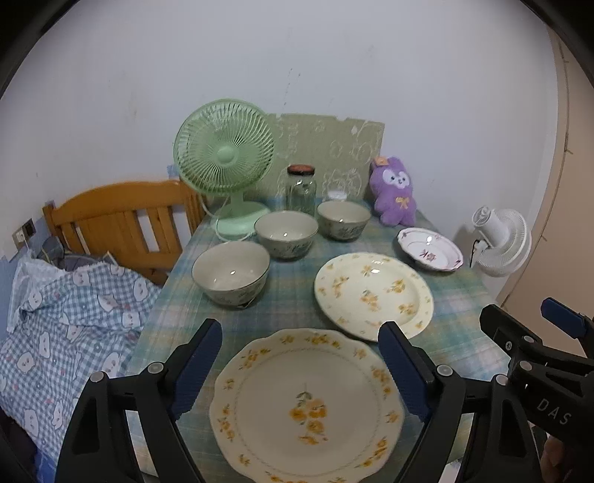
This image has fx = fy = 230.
In the real scene, the spot at (165, 337) and the spot at (116, 222) are separated by 68.1 centimetres, point to point.
In the real scene, the spot at (150, 287) and the spot at (297, 325) are separated by 64.7 centimetres, point to point.
In the real scene, the spot at (229, 122) and the spot at (296, 338) are separated by 39.6 centimetres, point to point.
The estimated depth of the spot at (116, 222) from the camera is 67.1 centimetres.
